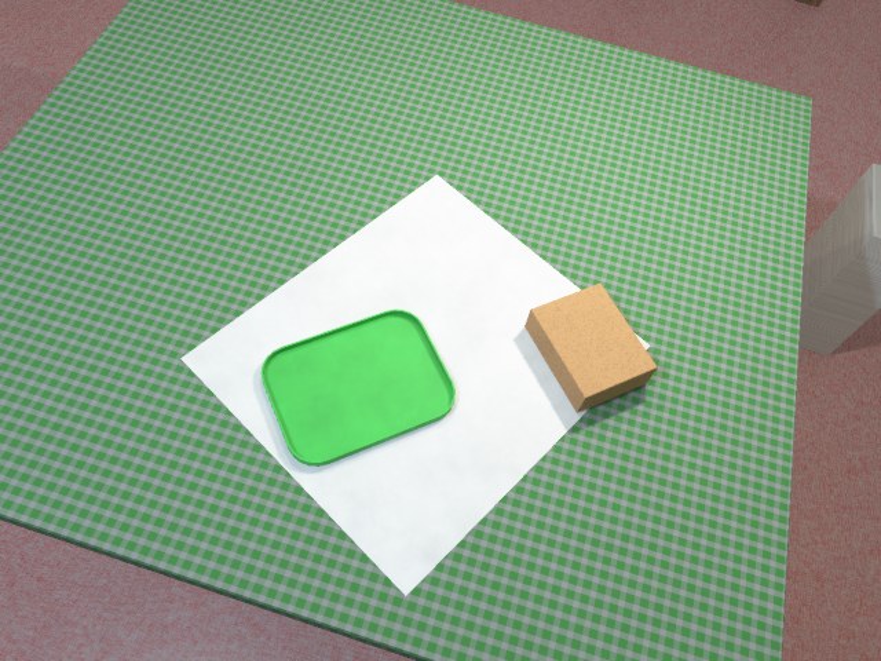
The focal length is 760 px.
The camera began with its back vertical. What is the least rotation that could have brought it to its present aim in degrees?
59
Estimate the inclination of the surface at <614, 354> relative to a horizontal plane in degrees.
0
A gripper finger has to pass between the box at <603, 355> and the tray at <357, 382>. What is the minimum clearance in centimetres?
12
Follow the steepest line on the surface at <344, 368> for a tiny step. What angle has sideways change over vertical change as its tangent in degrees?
90
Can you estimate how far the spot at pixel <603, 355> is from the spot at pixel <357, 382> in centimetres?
28
